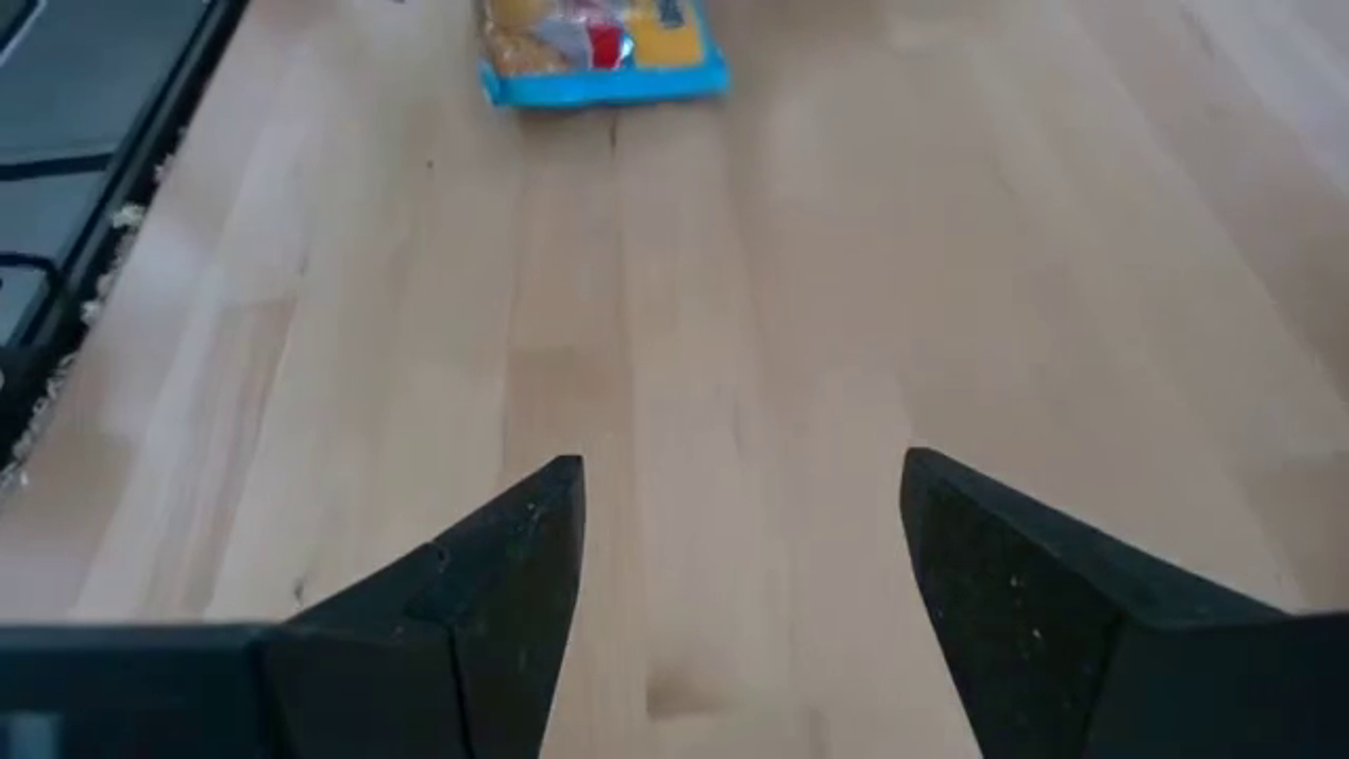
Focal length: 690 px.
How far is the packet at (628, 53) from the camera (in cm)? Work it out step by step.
Physical span ≈ 11.2 cm
Edge pixels: (483, 53), (719, 53)
Apparent span = 719 - 483 = 236 px
Depth = focal length * physical span / apparent span = 690 * 11.2 / 236 = 32.7 cm
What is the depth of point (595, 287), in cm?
27.4
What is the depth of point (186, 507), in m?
0.236
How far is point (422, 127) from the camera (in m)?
0.342
